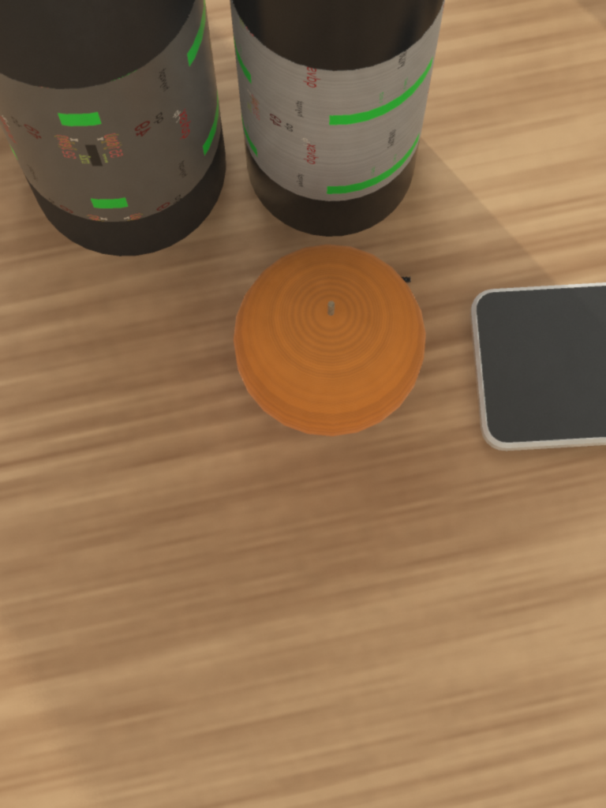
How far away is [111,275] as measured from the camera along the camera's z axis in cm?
60.0

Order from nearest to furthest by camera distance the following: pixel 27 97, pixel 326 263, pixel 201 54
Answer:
pixel 27 97
pixel 201 54
pixel 326 263

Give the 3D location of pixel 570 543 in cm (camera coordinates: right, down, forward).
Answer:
(11.2, 5.8, 56.9)

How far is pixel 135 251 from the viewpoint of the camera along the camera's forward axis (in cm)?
59.7

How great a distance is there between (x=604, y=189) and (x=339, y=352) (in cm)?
17.0

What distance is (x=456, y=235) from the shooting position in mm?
604

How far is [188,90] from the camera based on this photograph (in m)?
0.495

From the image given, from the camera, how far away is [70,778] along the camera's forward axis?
0.545 meters

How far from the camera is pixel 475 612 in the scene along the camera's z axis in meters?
0.562

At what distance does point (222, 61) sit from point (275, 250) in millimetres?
96

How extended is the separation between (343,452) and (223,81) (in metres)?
0.182

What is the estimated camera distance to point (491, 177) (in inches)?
24.06

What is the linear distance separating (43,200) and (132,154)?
0.083 meters

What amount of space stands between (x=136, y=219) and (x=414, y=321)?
0.409ft

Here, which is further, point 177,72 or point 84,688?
point 84,688

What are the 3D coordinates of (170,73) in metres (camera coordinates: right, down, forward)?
(-0.046, -0.115, 0.472)

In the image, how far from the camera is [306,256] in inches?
21.09

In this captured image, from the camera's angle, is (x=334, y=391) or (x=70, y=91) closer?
(x=70, y=91)

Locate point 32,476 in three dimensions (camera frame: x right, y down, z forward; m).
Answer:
(-0.115, 0.031, 0.577)

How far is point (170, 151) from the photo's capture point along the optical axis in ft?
1.711

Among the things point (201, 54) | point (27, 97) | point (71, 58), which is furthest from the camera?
point (201, 54)

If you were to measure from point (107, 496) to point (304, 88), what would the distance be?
0.198 m
